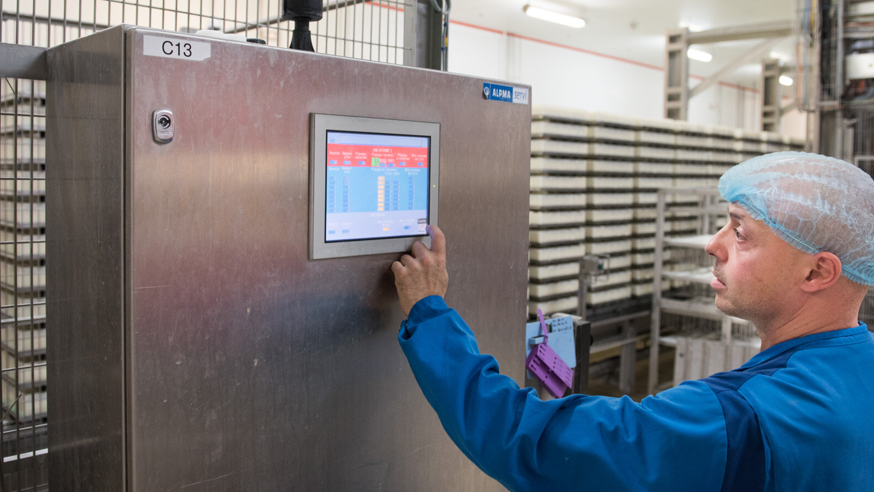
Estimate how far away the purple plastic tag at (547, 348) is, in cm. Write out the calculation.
Opposite edges: (556, 317), (555, 397)
True span ≈ 24.4 cm
Span in the image = √((556 - 555)² + (397 - 317)²) = 80 px
Focal length ≈ 700 px
Depth = focal length · true span / span in the image = 700 · 24.4 / 80 = 213.5 cm
